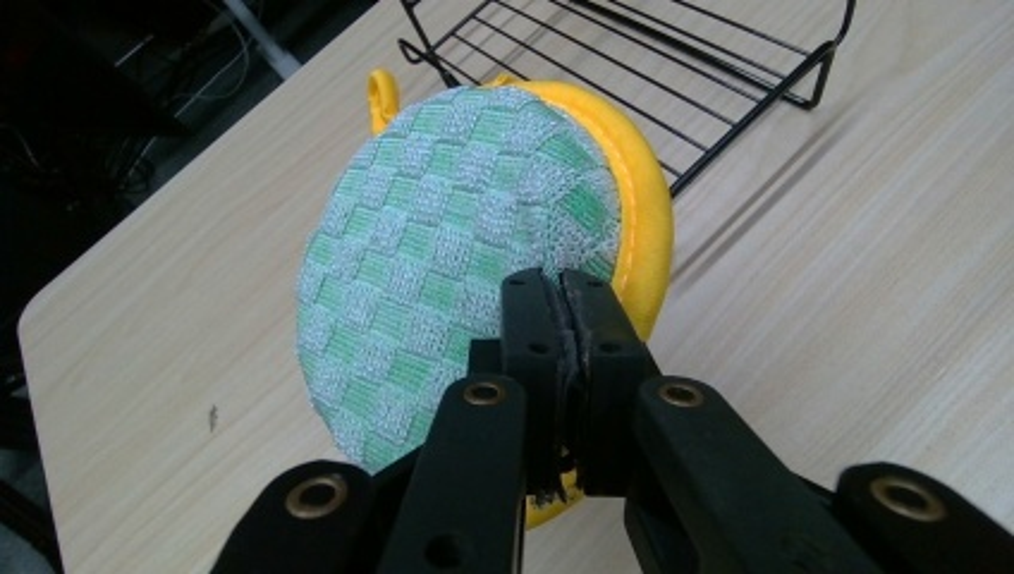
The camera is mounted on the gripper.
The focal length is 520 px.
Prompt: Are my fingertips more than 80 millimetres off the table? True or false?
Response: True

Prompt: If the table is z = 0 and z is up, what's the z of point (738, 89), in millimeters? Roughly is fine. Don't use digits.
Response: Zero millimetres

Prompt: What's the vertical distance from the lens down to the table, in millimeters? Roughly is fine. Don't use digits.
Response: Two hundred thirty-eight millimetres

